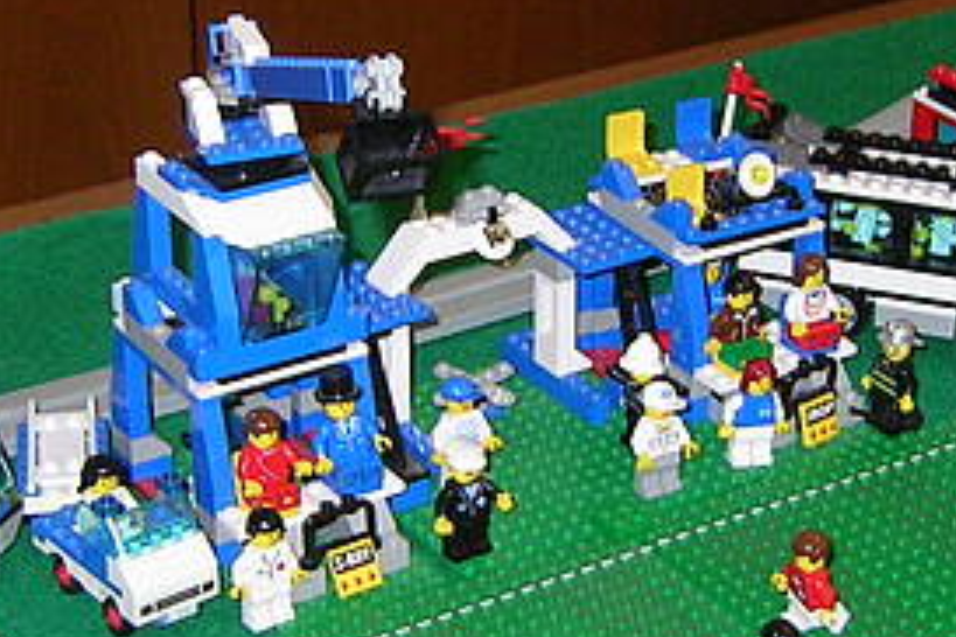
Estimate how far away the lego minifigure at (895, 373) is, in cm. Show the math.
Edges: (888, 324), (894, 437)
True span ≈ 4.3 cm
Span in pixels = √((894 - 888)² + (437 - 324)²) = 113 px
Focal length ≈ 2620 px
Distance from the camera = focal length × true span / span in pixels = 2620 × 4.3 / 113 = 99.7 cm
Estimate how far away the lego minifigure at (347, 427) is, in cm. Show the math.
Edges: (329, 372), (364, 502)
True span ≈ 4.7 cm
Span in pixels = √((364 - 329)² + (502 - 372)²) = 135 px
Distance from the camera = focal length × true span / span in pixels = 2620 × 4.7 / 135 = 91.2 cm
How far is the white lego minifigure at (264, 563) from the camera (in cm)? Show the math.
Edges: (257, 508), (271, 632)
True span ≈ 4.1 cm
Span in pixels = √((271 - 257)² + (632 - 508)²) = 125 px
Distance from the camera = focal length × true span / span in pixels = 2620 × 4.1 / 125 = 85.9 cm
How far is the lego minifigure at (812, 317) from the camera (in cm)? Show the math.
Edges: (816, 253), (816, 365)
True span ≈ 4.2 cm
Span in pixels = 365 - 253 = 112 px
Distance from the camera = focal length × true span / span in pixels = 2620 × 4.2 / 112 = 98.2 cm
